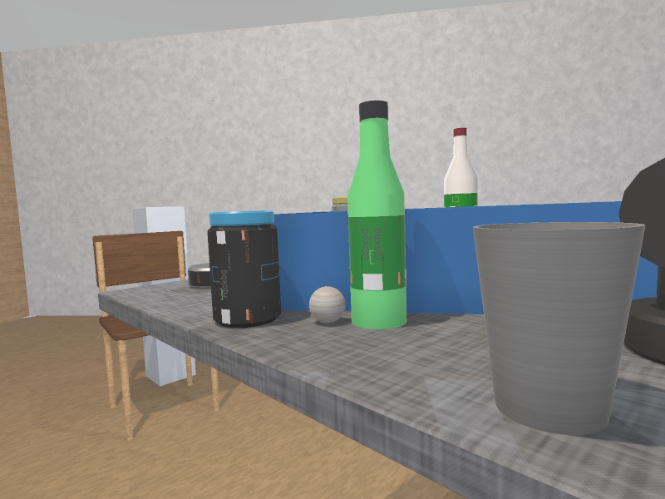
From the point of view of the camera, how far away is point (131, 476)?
1.483 meters

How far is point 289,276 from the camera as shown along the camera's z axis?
1.667ft

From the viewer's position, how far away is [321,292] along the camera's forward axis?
0.437 meters

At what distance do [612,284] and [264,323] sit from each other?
33.2 cm

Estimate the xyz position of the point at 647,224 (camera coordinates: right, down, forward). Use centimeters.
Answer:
(24.1, -1.9, 31.2)

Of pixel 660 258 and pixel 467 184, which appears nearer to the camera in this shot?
pixel 660 258

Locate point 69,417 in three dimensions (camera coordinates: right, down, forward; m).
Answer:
(-1.243, 0.795, 1.934)

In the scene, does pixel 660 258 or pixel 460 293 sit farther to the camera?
pixel 460 293

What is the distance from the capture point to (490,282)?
0.230 metres

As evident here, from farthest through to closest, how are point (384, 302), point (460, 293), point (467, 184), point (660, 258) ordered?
point (467, 184) > point (460, 293) > point (384, 302) > point (660, 258)

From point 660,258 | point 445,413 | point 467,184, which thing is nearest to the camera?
point 445,413

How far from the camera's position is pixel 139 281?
207.1 centimetres

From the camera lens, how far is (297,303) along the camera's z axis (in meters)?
0.510

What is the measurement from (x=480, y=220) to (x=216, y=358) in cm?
31.3

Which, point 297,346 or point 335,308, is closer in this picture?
point 297,346

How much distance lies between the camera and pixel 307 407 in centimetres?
30.3

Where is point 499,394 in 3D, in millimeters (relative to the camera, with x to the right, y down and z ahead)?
(99, 86, 242)

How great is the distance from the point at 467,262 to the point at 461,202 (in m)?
0.516

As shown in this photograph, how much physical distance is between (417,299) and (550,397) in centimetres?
26.2

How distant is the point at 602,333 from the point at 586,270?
3.5 centimetres

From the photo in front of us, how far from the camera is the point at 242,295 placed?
43.3 centimetres

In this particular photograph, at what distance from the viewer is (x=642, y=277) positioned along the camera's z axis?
0.423 metres

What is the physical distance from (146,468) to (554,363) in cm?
171.6
